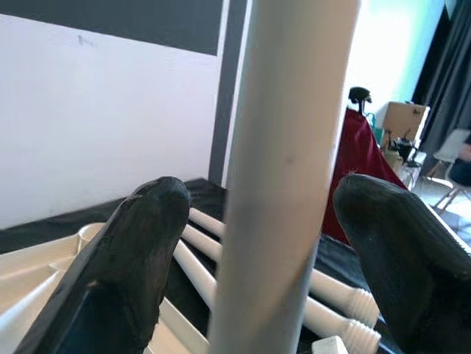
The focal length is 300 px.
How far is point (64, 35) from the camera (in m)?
0.51
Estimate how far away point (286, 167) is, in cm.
8.5
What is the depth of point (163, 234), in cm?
7.9
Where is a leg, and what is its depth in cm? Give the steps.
Pixel: (287, 177)
Edge pixels: (232, 169), (330, 183)
Apparent size = √((330 - 232)² + (183 - 169)²) = 99 px
Physical size ≈ 3.1 cm
Distance = focal length × physical size / apparent size = 300 × 3.1 / 99 = 9.4 cm
